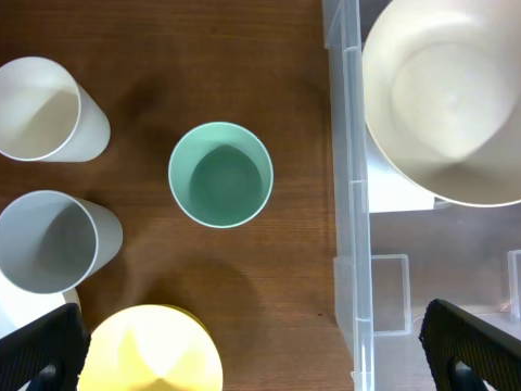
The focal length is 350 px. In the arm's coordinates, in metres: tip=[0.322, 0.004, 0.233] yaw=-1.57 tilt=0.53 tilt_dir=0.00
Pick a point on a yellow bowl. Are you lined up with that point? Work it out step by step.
Yellow bowl: at (152, 351)
Where the gripper would land: (256, 249)
Offset right in the image ≈ -0.097 m
Offset up in the image ≈ -0.097 m
Image right, in the arm's axes = (cos(yaw), sin(yaw)) = (cos(-1.57), sin(-1.57)) = (0.001, -1.000)
Image up, in the arm's axes = (-sin(yaw), cos(yaw)) = (1.000, 0.001)
Move = offset right * image right + offset up * image up = -0.097 * (0.001, -1.000) + (-0.097) * (1.000, 0.001) = (-0.097, 0.097) m
New position = tip + move = (0.322, 0.004) + (-0.097, 0.097) = (0.225, 0.101) m
Distance to move = sqrt((-0.097)^2 + 0.097^2) = 0.137 m
Lined up (within 0.02 m)? 0.137 >= 0.02, so no
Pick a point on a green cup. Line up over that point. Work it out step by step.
Green cup: at (219, 168)
Where the gripper would land: (256, 249)
Offset right in the image ≈ -0.036 m
Offset up in the image ≈ 0.076 m
Image right, in the arm's axes = (cos(yaw), sin(yaw)) = (cos(-1.57), sin(-1.57)) = (0.001, -1.000)
Image up, in the arm's axes = (-sin(yaw), cos(yaw)) = (1.000, 0.001)
Move = offset right * image right + offset up * image up = -0.036 * (0.001, -1.000) + 0.076 * (1.000, 0.001) = (0.076, 0.036) m
New position = tip + move = (0.322, 0.004) + (0.076, 0.036) = (0.398, 0.040) m
Distance to move = sqrt(0.076^2 + 0.036^2) = 0.084 m
Lined up to begin with (within 0.02 m)? 0.084 >= 0.02, so no
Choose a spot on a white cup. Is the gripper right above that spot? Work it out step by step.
White cup: at (43, 121)
Where the gripper would land: (256, 249)
Offset right in the image ≈ -0.196 m
Offset up in the image ≈ 0.116 m
Image right, in the arm's axes = (cos(yaw), sin(yaw)) = (cos(-1.57), sin(-1.57)) = (0.001, -1.000)
Image up, in the arm's axes = (-sin(yaw), cos(yaw)) = (1.000, 0.001)
Move = offset right * image right + offset up * image up = -0.196 * (0.001, -1.000) + 0.116 * (1.000, 0.001) = (0.116, 0.196) m
New position = tip + move = (0.322, 0.004) + (0.116, 0.196) = (0.438, 0.200) m
Distance to move = sqrt(0.116^2 + 0.196^2) = 0.228 m
Lined up (within 0.02 m)? 0.228 >= 0.02, so no
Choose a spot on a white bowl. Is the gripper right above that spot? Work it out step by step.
White bowl: at (485, 66)
Where the gripper would land: (256, 249)
Offset right in the image ≈ 0.225 m
Offset up in the image ≈ 0.182 m
Image right, in the arm's axes = (cos(yaw), sin(yaw)) = (cos(-1.57), sin(-1.57)) = (0.001, -1.000)
Image up, in the arm's axes = (-sin(yaw), cos(yaw)) = (1.000, 0.001)
Move = offset right * image right + offset up * image up = 0.225 * (0.001, -1.000) + 0.182 * (1.000, 0.001) = (0.182, -0.225) m
New position = tip + move = (0.322, 0.004) + (0.182, -0.225) = (0.504, -0.221) m
Distance to move = sqrt(0.182^2 + (-0.225)^2) = 0.289 m
Lined up (within 0.02 m)? 0.289 >= 0.02, so no
